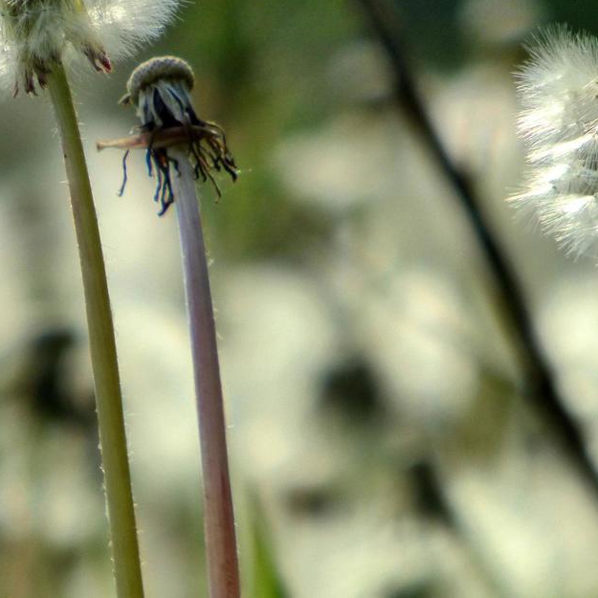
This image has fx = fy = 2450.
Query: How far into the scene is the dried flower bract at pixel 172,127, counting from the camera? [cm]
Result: 28.1
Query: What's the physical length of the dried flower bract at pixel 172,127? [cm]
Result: 1.8
